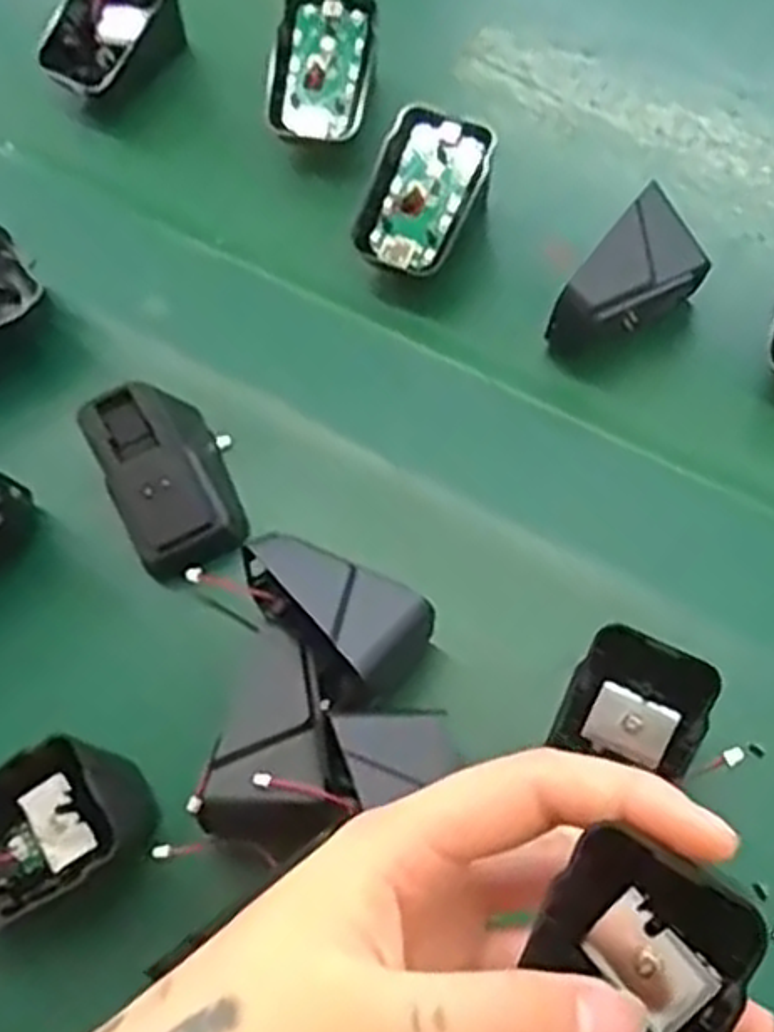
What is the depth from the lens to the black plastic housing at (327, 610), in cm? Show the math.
Edge pixels: (243, 547), (432, 635)
Real size across the view ≈ 7.2 cm
Apparent size = √((432 − 243)² + (635 − 547)²) = 208 px
Focal length ≈ 1040 px
Distance from the camera = focal length × real size ÷ apparent size = 1040 × 7.2 ÷ 208 = 36.0 cm
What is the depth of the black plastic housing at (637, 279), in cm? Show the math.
Edge pixels: (675, 210), (552, 353)
Real size across the view ≈ 7.6 cm
Apparent size = √((675 − 552)² + (353 − 210)²) = 189 px
Distance from the camera = focal length × real size ÷ apparent size = 1040 × 7.6 ÷ 189 = 41.8 cm
